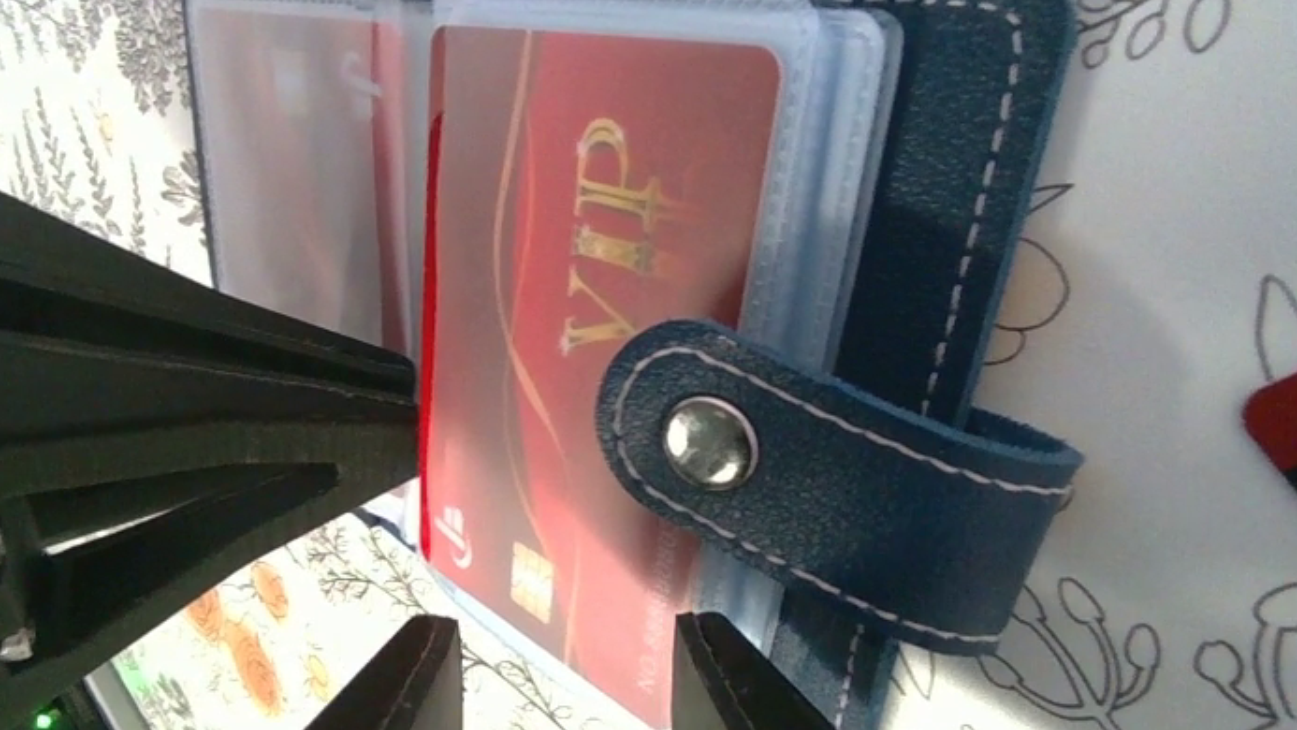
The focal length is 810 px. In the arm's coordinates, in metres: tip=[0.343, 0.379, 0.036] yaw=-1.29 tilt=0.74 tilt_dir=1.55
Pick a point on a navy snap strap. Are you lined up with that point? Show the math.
Navy snap strap: pixel (891, 508)
Going straight down, the gripper lands at: (642, 613)
Offset right in the image ≈ 0.033 m
Offset up in the image ≈ 0.027 m
Image right, in the arm's axes = (cos(yaw), sin(yaw)) = (cos(-1.29), sin(-1.29)) = (0.277, -0.961)
Image up, in the arm's axes = (-sin(yaw), cos(yaw)) = (0.961, 0.277)
Move = offset right × image right + offset up × image up = 0.033 × (0.277, -0.961) + 0.027 × (0.961, 0.277) = (0.035, -0.024) m
Target = tip + move = (0.343, 0.379) + (0.035, -0.024) = (0.378, 0.355) m
Length of the move = √(0.035² + (-0.024)²) = 0.042 m
Lined up (within 0.02 m)? 0.042 ≥ 0.02, so no
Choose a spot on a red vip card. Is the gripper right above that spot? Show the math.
Red vip card: pixel (605, 130)
Going straight down, the gripper lands at: (642, 613)
Offset right in the image ≈ -0.004 m
Offset up in the image ≈ 0.061 m
Image right, in the arm's axes = (cos(yaw), sin(yaw)) = (cos(-1.29), sin(-1.29)) = (0.277, -0.961)
Image up, in the arm's axes = (-sin(yaw), cos(yaw)) = (0.961, 0.277)
Move = offset right × image right + offset up × image up = -0.004 × (0.277, -0.961) + 0.061 × (0.961, 0.277) = (0.058, 0.021) m
Target = tip + move = (0.343, 0.379) + (0.058, 0.021) = (0.401, 0.400) m
Length of the move = √(0.058² + 0.021²) = 0.062 m
Lined up (within 0.02 m)? 0.062 ≥ 0.02, so no
